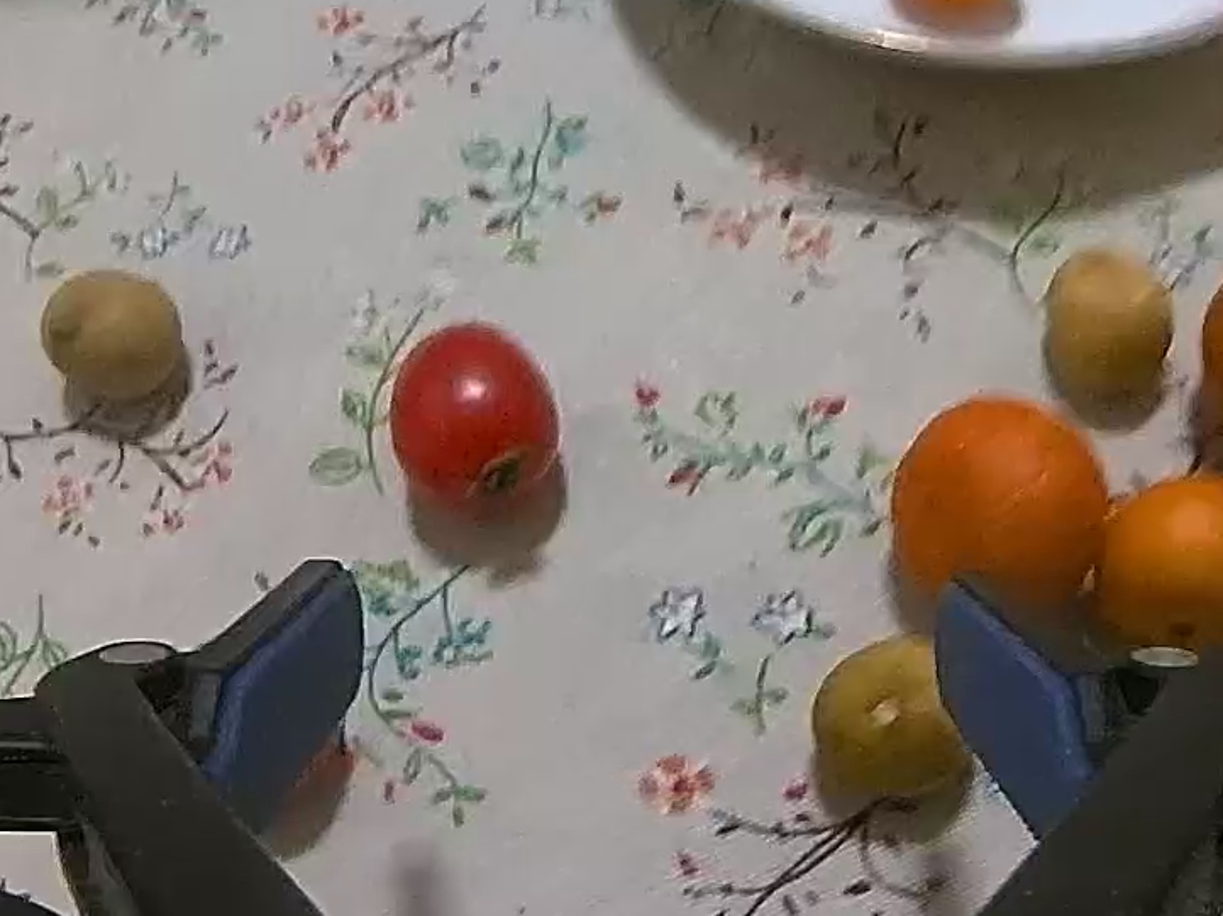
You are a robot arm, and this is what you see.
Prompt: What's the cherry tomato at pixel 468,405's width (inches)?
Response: Approximately 1.1 in

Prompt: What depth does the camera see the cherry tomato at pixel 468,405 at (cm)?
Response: Approximately 21.3 cm

